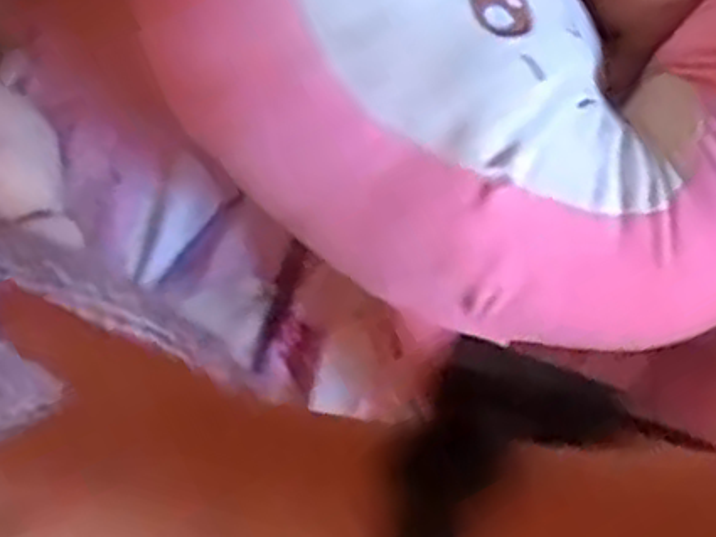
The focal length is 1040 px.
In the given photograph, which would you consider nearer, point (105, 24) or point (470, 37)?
point (470, 37)

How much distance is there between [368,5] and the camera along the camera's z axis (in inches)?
19.35

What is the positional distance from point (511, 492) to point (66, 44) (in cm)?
47.2

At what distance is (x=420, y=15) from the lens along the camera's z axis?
0.50 meters

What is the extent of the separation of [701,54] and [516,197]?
0.482 feet

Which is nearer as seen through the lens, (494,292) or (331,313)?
(494,292)

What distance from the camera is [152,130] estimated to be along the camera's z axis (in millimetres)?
648

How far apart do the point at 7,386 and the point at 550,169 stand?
262 millimetres

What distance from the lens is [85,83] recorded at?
0.66 m

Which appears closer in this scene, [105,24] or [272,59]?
[272,59]

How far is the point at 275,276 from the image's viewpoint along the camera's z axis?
2.095 ft

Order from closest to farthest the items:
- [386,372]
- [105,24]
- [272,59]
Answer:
[272,59], [386,372], [105,24]

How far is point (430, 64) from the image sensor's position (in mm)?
488

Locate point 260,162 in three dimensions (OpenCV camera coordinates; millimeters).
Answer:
(-45, -51, 505)

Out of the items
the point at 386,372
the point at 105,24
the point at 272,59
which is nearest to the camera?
the point at 272,59

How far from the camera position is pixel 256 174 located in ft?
1.69

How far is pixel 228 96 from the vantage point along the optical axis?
0.49 metres

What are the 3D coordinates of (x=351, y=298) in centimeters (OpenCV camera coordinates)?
(-0.3, 1.7, 60.7)

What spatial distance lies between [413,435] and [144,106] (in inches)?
15.47

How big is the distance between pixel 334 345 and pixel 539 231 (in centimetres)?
16.6

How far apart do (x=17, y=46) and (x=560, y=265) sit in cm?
36.2

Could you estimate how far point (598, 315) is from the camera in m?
0.51

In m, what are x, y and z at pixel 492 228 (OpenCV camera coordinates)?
(0.063, -0.019, 0.481)
